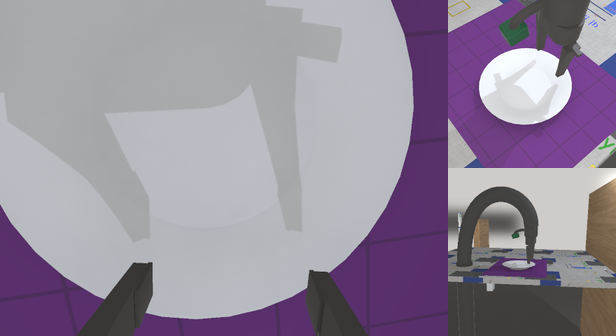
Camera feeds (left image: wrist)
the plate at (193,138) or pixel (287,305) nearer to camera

plate at (193,138)

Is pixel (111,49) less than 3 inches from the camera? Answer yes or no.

No

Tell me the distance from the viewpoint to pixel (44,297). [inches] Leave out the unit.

6.8

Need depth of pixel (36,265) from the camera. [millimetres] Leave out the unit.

168

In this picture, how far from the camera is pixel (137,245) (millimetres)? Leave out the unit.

159

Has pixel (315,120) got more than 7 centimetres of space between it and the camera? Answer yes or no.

Yes

